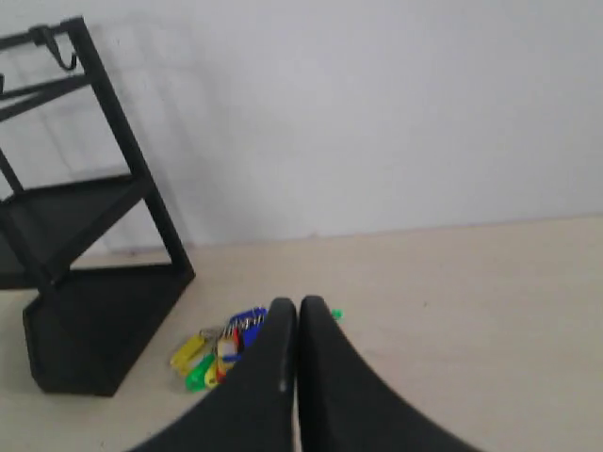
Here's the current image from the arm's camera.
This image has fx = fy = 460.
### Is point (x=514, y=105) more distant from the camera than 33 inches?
No

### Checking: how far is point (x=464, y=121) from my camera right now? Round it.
Roughly 23 inches

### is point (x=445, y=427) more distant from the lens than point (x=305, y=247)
No

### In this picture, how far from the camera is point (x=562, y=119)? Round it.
Roughly 22 inches

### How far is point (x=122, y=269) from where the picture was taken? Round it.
Roughly 29 inches

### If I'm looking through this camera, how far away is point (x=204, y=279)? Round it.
Roughly 27 inches

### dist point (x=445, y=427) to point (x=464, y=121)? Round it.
Roughly 14 inches

